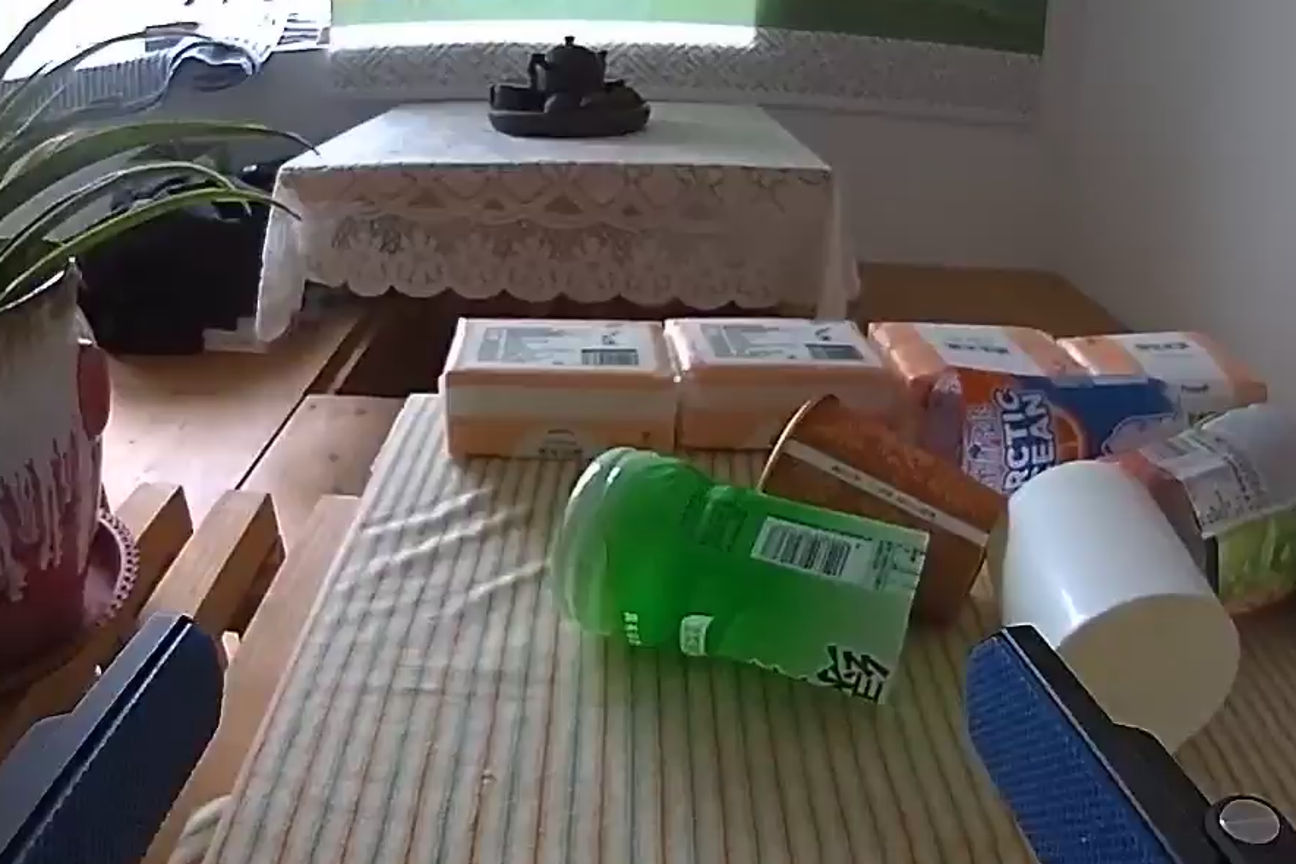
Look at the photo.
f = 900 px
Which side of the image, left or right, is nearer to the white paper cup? Right.
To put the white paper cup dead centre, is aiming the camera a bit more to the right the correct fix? Yes.
